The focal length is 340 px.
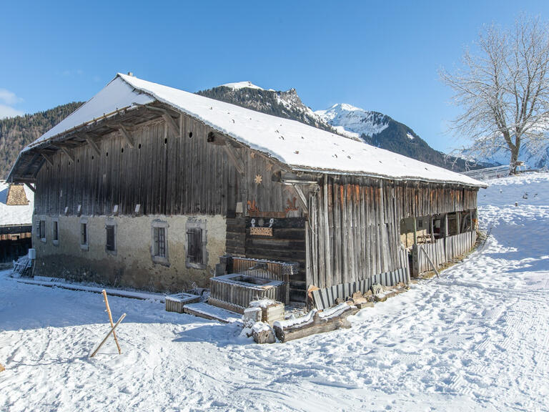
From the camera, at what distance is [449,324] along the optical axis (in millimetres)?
7141

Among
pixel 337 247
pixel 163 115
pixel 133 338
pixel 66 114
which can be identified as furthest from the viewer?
pixel 66 114

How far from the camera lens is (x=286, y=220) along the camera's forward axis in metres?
8.45

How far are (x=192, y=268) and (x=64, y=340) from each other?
4305mm

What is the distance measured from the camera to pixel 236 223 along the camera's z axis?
9.66 m

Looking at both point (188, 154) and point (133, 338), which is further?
point (188, 154)

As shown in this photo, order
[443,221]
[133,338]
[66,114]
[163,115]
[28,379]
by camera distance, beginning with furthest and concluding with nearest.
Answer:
1. [66,114]
2. [443,221]
3. [163,115]
4. [133,338]
5. [28,379]

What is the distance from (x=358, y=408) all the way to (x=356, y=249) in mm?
5983

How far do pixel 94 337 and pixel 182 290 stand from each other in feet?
13.6

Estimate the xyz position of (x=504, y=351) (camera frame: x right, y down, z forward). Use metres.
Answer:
(3.67, 2.32, 5.41)

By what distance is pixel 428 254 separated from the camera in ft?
43.9

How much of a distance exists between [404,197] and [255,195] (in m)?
5.81

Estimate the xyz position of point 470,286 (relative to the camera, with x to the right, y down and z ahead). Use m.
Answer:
(6.05, 2.49, 10.48)

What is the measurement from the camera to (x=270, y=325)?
270 inches

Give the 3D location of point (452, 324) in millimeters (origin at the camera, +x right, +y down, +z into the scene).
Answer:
(3751, 2488, 7117)

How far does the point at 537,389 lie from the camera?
4184mm

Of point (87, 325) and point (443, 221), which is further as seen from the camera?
point (443, 221)

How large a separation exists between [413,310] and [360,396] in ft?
16.4

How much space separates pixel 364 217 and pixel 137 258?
8.55 meters

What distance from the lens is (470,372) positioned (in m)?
4.71

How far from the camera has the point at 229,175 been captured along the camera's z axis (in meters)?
9.97

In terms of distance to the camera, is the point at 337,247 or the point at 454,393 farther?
the point at 337,247

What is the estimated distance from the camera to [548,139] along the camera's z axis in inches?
1145
